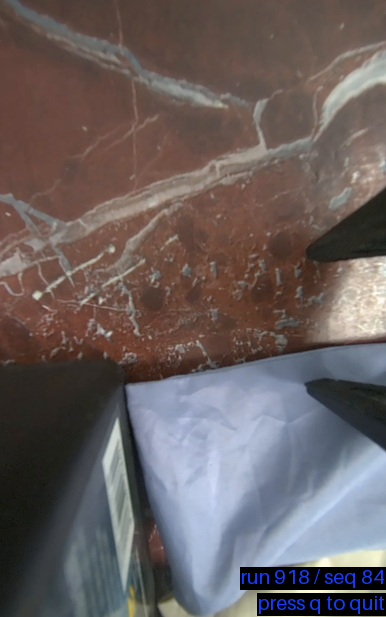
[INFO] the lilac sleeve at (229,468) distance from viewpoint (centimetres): 8.6
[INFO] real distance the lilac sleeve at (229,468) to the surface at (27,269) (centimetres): 10.5
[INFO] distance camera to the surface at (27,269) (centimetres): 9.6
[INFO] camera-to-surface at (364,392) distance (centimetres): 8.2
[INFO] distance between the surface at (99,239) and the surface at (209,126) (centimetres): 5.7
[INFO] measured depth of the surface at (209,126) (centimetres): 9.6
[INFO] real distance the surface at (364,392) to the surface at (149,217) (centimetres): 9.5
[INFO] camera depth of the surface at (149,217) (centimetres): 9.8
